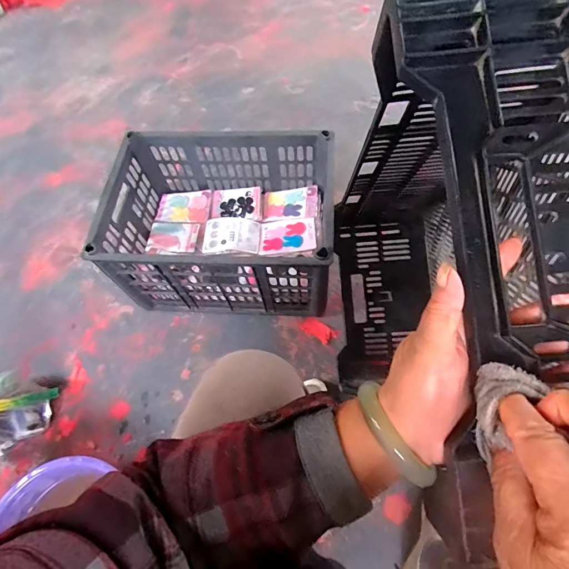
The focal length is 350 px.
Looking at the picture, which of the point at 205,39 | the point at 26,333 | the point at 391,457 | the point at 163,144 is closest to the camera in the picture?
the point at 391,457

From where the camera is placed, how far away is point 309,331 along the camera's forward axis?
862 millimetres

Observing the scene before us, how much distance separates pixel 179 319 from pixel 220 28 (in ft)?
4.050

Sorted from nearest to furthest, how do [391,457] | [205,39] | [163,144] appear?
[391,457] → [163,144] → [205,39]

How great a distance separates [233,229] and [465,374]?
70.6cm

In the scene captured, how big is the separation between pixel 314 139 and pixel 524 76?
559 millimetres

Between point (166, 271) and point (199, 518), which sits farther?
point (166, 271)

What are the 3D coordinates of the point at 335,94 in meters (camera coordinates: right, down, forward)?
(0.167, -0.622, 1.159)

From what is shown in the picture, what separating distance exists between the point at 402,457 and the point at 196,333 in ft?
2.381

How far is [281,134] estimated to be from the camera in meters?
0.784

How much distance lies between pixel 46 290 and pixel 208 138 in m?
0.663

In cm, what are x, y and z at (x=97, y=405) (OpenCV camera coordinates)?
(-43.9, 28.5, 83.0)

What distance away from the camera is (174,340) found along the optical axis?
883mm

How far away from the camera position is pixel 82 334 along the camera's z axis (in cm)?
93.3

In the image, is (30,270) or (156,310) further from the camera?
(30,270)

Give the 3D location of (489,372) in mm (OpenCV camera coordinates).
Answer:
(123, 53, 212)

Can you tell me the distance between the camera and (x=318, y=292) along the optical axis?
0.748 metres

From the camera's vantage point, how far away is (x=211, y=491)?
0.812 ft

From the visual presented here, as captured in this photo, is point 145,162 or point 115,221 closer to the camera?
point 115,221

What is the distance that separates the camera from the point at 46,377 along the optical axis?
88.8 cm

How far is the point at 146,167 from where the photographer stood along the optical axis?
2.819 ft

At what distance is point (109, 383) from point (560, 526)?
2.860 feet

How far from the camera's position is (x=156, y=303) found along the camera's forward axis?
2.974 ft
